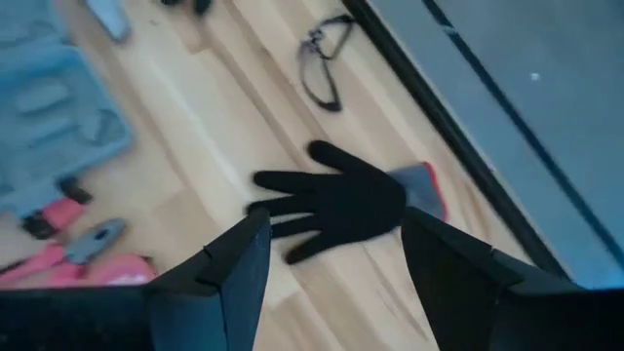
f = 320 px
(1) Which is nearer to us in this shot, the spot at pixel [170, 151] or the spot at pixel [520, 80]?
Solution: the spot at pixel [170, 151]
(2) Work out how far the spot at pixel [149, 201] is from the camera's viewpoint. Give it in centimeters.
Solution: about 33.4 centimetres
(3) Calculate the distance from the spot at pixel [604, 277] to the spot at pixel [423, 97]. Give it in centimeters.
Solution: about 176.4 centimetres
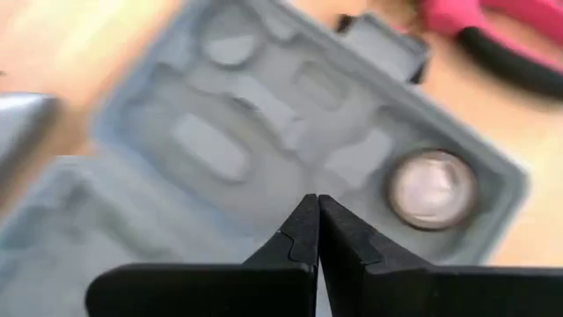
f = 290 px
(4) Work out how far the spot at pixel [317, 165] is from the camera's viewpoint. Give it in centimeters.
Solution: about 16.6 centimetres
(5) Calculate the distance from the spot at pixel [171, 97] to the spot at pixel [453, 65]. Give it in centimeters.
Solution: about 17.5 centimetres
